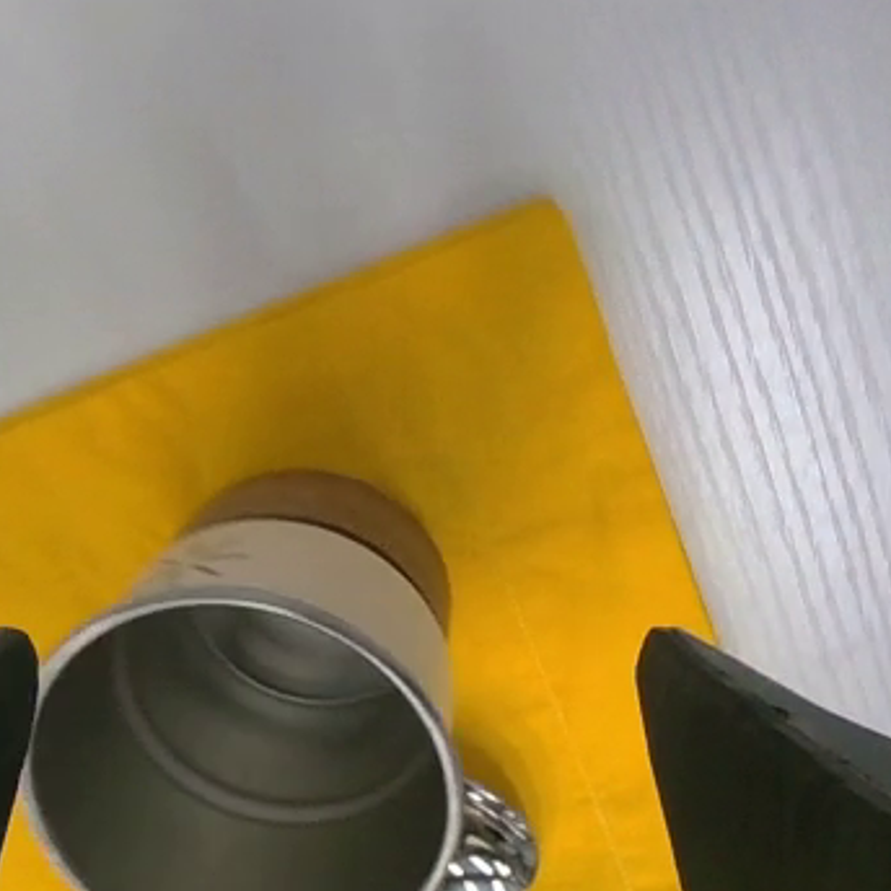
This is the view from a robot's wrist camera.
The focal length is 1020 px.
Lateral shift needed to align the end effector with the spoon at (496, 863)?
right by 0.039 meters
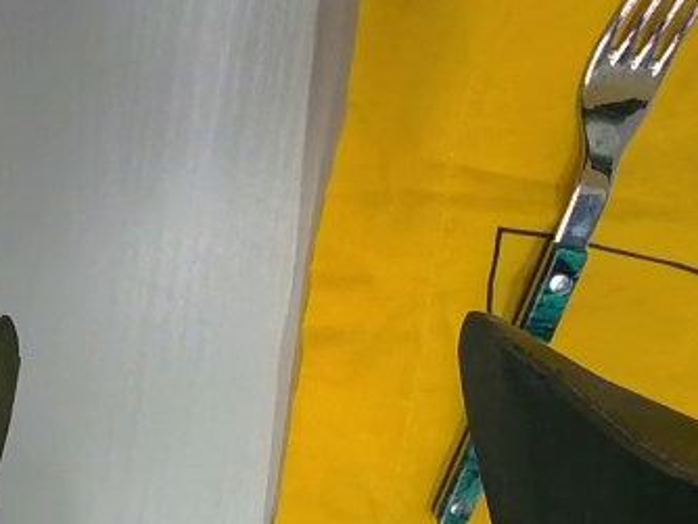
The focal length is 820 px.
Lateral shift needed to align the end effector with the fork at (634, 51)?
right by 0.118 meters
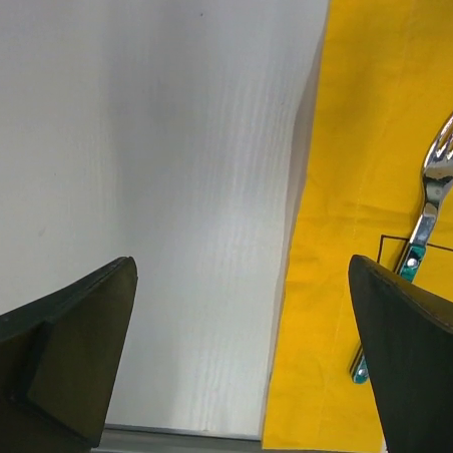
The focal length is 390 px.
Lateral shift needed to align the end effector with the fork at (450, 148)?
right by 0.126 meters
